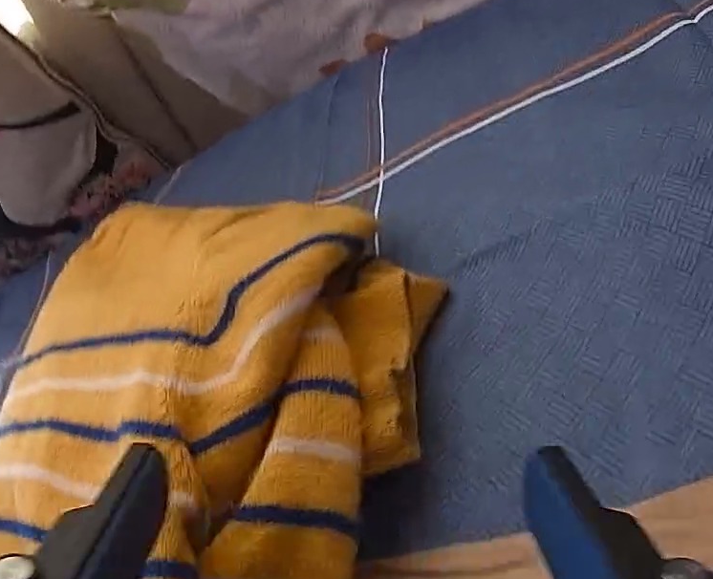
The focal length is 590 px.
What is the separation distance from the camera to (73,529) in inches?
3.13

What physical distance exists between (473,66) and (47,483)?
11.38 inches

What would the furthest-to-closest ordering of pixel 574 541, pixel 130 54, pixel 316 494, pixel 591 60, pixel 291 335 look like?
pixel 130 54 > pixel 591 60 > pixel 291 335 > pixel 316 494 > pixel 574 541

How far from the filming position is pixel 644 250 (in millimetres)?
176

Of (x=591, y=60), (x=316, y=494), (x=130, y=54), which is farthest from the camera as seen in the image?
(x=130, y=54)

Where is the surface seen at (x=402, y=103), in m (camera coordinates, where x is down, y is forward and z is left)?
(-0.107, 0.326, -0.027)

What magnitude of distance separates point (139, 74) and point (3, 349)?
0.968 feet

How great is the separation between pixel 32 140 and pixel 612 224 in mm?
445

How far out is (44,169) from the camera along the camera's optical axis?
18.04 inches

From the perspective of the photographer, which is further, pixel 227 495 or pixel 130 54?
pixel 130 54

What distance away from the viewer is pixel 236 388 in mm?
171

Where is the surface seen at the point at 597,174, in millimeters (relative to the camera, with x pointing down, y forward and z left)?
(-44, 207, -92)

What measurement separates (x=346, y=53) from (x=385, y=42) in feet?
0.106

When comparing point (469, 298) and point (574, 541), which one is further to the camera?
point (469, 298)

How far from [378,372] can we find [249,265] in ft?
0.201

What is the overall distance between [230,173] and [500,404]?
296 millimetres

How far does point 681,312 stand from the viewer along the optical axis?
0.510ft

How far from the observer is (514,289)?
0.663 feet

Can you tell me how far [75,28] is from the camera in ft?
1.412

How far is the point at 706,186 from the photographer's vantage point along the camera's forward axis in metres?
0.172

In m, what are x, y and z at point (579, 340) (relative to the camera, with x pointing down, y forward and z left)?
(0.016, 0.174, -0.070)

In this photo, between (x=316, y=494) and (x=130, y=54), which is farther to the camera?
(x=130, y=54)

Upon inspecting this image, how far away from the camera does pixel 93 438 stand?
0.185 m
